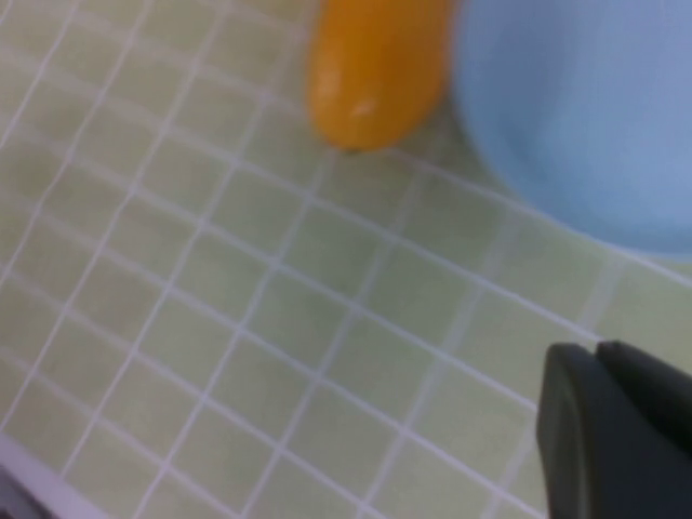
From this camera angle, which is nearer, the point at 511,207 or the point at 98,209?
the point at 511,207

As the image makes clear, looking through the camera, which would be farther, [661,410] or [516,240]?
[516,240]

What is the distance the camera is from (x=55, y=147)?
405 mm

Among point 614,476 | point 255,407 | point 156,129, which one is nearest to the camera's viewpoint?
point 614,476

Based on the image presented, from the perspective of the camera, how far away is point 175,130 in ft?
1.258

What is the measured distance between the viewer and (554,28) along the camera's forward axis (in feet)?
1.080

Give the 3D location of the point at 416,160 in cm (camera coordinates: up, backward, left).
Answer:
(5.9, -34.0, -3.8)

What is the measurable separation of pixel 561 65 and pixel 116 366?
0.284 meters

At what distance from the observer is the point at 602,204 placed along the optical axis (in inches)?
12.03

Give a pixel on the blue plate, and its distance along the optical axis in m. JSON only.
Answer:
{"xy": [584, 108], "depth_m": 0.319}

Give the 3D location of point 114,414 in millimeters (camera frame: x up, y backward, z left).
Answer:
(-78, -364, 127)

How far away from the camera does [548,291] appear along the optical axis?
1.024 feet

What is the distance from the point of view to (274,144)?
0.364 metres

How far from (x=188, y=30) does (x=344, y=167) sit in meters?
0.134

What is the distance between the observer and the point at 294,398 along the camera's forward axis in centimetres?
33.7

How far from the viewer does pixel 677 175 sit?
0.303 meters

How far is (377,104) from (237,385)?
16.2 centimetres

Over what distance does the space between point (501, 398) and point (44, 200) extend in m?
0.290
